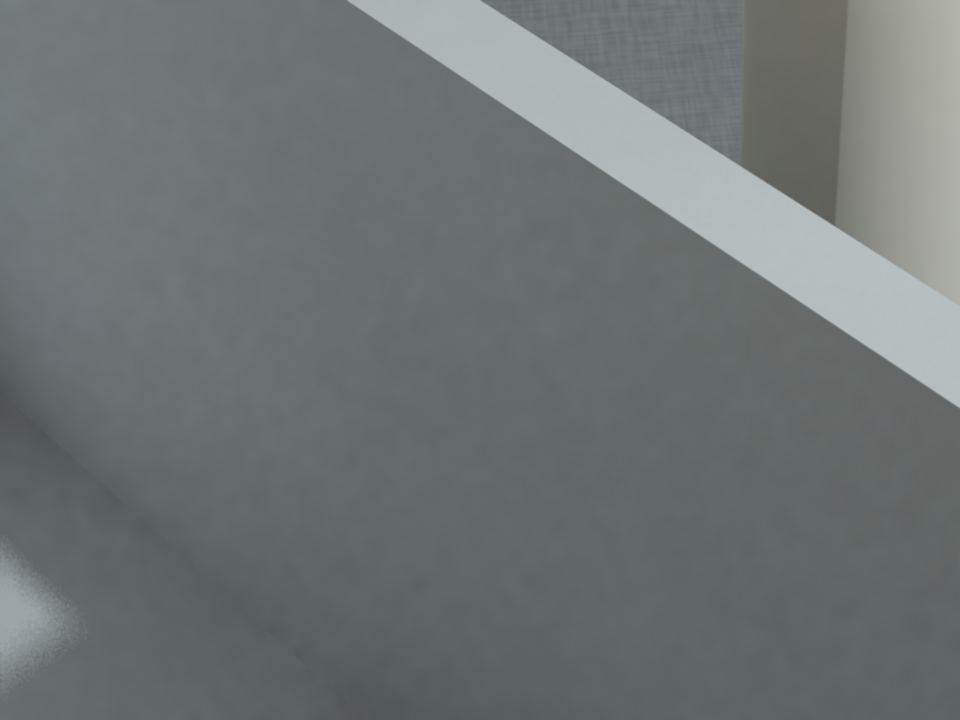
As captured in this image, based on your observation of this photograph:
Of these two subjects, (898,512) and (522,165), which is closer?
(898,512)

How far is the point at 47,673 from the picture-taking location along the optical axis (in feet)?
1.861

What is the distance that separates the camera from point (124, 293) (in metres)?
0.522

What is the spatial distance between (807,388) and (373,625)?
0.640ft

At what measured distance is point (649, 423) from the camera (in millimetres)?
382

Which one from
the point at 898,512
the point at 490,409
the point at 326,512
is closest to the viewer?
the point at 898,512

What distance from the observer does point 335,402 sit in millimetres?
469

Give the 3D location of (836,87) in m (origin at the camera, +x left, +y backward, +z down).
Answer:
(-0.054, -0.381, -0.041)

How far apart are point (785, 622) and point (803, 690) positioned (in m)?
0.014

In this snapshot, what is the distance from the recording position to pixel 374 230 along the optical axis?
417 millimetres

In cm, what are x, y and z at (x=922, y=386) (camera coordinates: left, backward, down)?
(-5.7, -32.1, 0.3)

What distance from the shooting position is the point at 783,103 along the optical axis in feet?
1.301

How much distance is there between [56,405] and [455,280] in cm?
21.8

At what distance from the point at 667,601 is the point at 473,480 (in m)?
0.048

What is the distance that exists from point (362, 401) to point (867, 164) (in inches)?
4.54

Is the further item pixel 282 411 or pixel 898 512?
pixel 282 411

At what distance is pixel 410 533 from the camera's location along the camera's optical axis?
1.563 feet

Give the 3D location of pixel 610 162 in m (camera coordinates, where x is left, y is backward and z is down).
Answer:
(-0.018, -0.353, -0.028)

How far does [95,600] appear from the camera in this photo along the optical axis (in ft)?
1.905

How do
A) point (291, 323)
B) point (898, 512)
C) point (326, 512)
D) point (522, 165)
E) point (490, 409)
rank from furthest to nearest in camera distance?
point (326, 512) → point (291, 323) → point (490, 409) → point (522, 165) → point (898, 512)

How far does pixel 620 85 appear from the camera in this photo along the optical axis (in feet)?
5.937

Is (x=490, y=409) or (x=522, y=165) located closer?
(x=522, y=165)
